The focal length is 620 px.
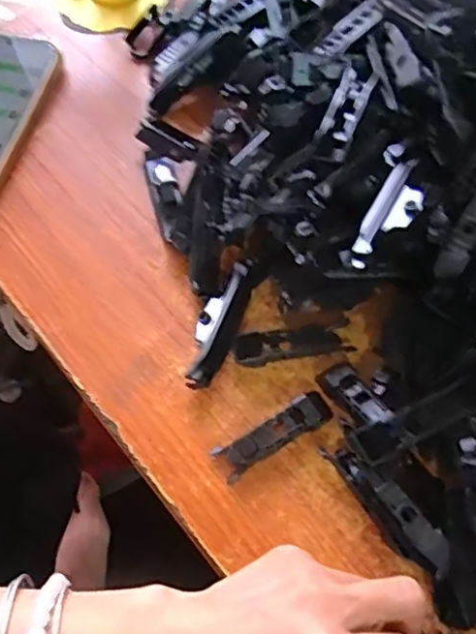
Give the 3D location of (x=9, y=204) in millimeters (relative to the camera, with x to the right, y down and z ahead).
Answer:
(-150, -74, 404)

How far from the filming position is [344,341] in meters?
0.352

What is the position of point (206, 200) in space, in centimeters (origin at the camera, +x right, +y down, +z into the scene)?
(-1.9, -7.0, 37.5)

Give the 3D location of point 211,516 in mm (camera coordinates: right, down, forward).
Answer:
(-14, 104, 319)

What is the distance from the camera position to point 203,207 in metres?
0.375

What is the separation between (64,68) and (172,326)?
227 mm

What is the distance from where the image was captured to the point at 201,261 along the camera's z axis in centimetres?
36.6

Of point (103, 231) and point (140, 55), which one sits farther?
point (140, 55)

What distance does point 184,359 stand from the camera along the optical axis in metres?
0.359

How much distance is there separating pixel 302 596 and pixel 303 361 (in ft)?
0.455

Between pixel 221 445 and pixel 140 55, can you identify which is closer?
pixel 221 445

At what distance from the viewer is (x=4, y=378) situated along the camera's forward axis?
2.337 feet

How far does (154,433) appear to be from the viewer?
33.7 cm

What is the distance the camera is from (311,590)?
0.250m

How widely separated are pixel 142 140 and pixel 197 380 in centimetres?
17.8

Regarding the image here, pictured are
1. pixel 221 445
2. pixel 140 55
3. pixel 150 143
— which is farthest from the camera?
pixel 140 55

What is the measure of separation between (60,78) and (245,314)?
0.238 metres

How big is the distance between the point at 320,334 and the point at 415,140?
116 mm

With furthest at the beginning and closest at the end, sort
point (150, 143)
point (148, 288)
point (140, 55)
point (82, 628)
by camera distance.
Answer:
point (140, 55) → point (150, 143) → point (148, 288) → point (82, 628)

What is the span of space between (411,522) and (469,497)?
1.20 inches

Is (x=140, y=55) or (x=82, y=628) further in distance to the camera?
(x=140, y=55)

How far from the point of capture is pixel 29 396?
722mm

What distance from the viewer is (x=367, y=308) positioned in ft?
1.155
